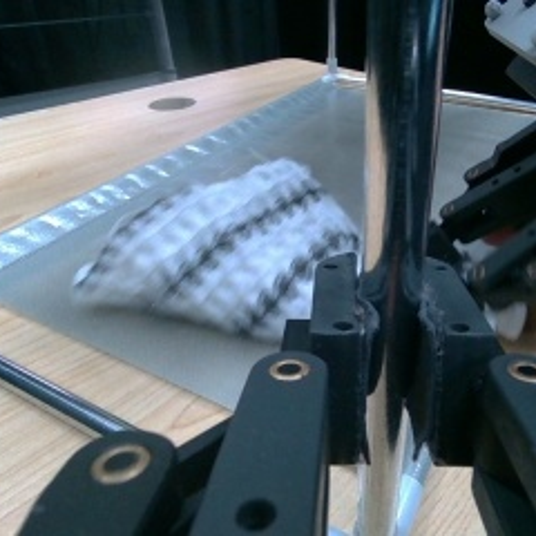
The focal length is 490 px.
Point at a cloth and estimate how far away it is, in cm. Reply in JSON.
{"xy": [206, 262], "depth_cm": 21.6}
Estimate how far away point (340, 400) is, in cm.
8.0
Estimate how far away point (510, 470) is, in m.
0.07
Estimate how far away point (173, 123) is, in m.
0.48
